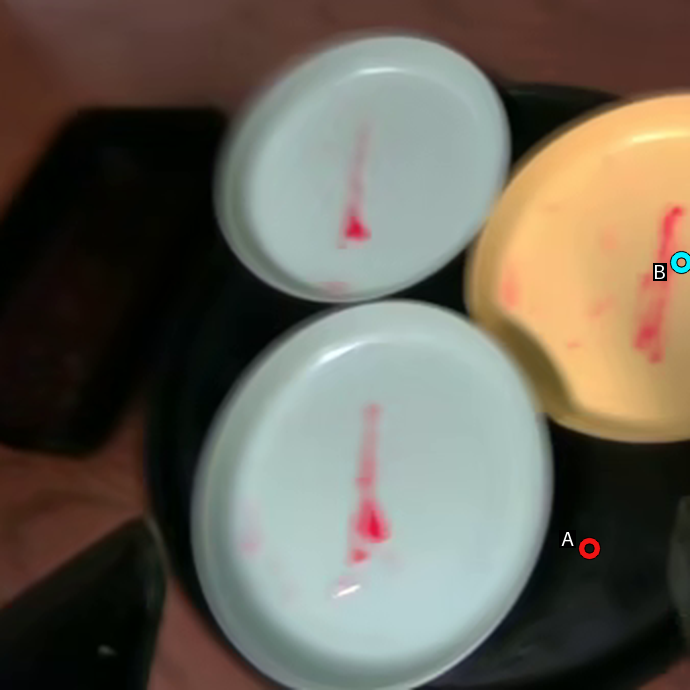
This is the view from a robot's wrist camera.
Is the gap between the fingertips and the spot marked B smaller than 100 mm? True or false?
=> False.
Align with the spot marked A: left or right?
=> Right.
